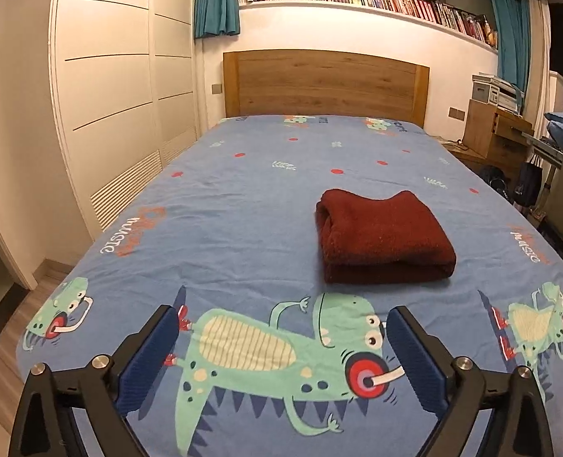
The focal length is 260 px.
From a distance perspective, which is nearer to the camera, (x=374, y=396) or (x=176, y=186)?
(x=374, y=396)

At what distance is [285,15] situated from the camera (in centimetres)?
143.9

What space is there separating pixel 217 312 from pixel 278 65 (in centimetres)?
187.6

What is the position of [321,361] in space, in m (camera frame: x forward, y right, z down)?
(0.299, 0.053, 0.173)

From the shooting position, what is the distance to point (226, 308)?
0.37m

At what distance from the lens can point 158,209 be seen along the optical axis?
625 millimetres

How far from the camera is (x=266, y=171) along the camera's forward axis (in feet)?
2.69

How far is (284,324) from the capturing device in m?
0.35

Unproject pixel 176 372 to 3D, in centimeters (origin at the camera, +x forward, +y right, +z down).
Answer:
(27.5, -13.9, 18.8)

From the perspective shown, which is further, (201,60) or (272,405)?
(201,60)

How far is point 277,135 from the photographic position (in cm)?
122.4

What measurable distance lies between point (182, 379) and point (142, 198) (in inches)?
22.94

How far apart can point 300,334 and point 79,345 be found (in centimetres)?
36.0

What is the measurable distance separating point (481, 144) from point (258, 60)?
1.84 metres

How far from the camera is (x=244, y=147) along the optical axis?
105.9 cm

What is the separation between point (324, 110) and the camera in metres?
1.79

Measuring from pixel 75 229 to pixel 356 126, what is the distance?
167.2 centimetres

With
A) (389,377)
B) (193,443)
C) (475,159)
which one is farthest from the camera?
(475,159)

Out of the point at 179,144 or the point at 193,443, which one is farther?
the point at 179,144

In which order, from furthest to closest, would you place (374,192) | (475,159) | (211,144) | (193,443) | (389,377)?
(475,159) → (211,144) → (374,192) → (389,377) → (193,443)

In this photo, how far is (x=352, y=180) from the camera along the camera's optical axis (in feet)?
2.51

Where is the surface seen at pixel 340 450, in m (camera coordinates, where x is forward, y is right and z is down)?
(0.197, 0.066, 0.247)

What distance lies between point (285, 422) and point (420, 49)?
2.27 meters
